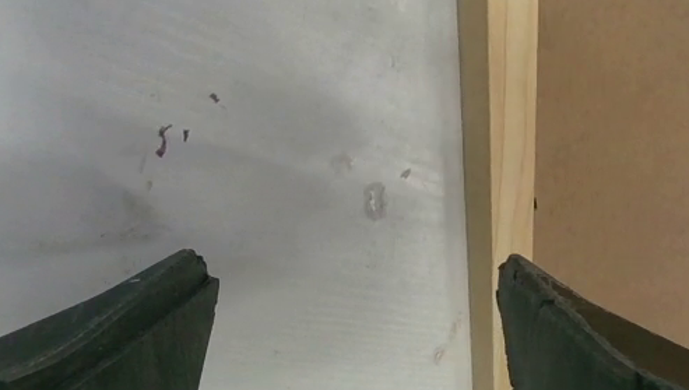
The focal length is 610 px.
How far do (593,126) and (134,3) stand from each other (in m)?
0.139

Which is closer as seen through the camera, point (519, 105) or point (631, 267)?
point (519, 105)

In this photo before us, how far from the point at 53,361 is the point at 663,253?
22.1 cm

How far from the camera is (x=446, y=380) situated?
0.226 metres

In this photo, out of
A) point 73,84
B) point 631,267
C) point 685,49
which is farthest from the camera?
point 631,267

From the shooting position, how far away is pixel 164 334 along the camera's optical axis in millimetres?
117

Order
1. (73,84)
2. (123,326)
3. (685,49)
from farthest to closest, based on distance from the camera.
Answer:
(685,49) > (73,84) > (123,326)

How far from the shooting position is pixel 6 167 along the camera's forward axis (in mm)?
140

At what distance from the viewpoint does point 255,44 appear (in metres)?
0.147

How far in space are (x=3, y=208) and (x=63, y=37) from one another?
43 mm

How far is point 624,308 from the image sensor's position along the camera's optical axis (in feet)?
0.773

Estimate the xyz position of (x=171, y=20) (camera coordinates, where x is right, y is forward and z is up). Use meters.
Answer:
(-0.039, 0.139, 0.040)

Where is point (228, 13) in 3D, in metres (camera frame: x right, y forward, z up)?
(-0.027, 0.142, 0.042)

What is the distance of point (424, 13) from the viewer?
6.27 inches

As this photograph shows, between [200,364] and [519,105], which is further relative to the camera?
[519,105]

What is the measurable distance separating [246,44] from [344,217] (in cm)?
5.8

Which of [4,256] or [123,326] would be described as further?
[4,256]

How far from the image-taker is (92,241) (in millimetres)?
155

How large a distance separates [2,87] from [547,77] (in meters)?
0.141

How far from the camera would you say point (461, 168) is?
0.187 meters

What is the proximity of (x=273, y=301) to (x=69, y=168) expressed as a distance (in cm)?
6.9

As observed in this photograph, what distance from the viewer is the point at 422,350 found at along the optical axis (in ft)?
0.703

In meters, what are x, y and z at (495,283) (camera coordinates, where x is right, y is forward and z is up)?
(0.050, 0.197, -0.029)
